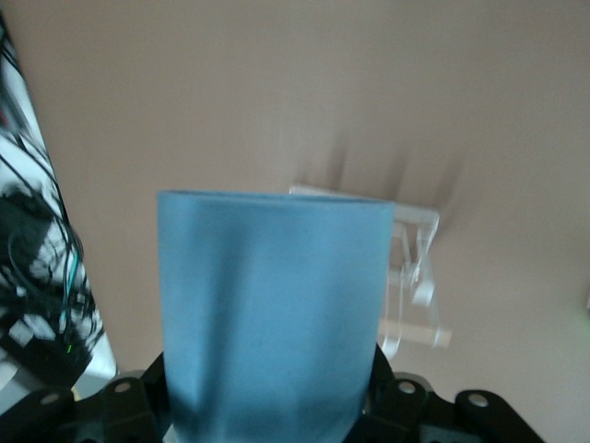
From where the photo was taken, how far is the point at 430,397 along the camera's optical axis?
108mm

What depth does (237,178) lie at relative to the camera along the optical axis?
0.553m

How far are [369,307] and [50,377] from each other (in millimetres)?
1023

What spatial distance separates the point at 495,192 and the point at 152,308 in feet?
2.288

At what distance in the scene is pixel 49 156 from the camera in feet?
1.911

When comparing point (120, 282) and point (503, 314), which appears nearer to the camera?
point (503, 314)

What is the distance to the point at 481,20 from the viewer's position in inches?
15.30

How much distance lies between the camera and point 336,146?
499mm

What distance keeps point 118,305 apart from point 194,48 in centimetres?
59.4

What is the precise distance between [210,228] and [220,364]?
40 mm

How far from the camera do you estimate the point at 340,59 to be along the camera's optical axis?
0.432m

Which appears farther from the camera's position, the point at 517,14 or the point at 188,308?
the point at 517,14

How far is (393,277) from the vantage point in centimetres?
62.5

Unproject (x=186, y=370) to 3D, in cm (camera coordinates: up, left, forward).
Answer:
(-4.4, 3.4, 10.8)

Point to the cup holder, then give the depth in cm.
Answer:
[410,277], 61.7 cm

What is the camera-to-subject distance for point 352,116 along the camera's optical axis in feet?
1.546

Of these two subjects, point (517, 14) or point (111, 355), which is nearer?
point (517, 14)

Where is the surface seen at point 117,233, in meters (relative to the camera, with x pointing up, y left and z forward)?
(-0.014, 0.336, 0.662)
